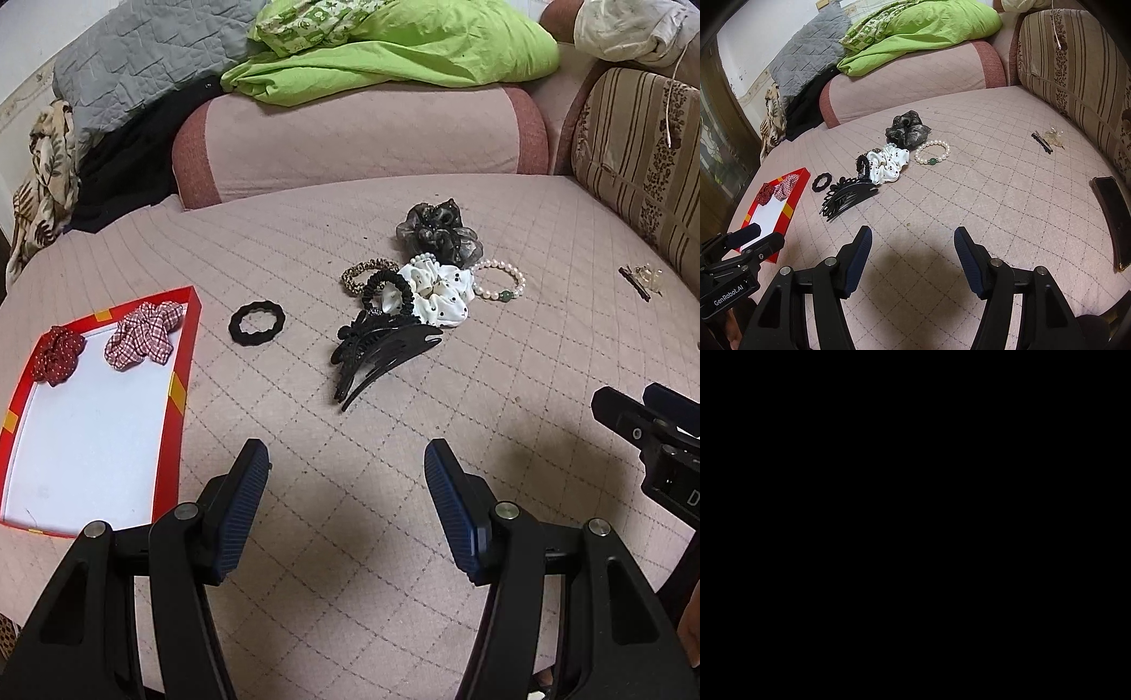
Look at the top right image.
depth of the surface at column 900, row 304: 15.0 cm
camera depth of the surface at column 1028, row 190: 19.3 cm
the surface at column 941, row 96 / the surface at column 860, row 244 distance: 55.6 cm
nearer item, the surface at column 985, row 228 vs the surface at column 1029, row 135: The surface at column 985, row 228
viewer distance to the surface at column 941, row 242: 19.1 cm
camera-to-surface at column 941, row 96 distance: 50.9 cm
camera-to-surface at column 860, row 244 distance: 9.1 cm
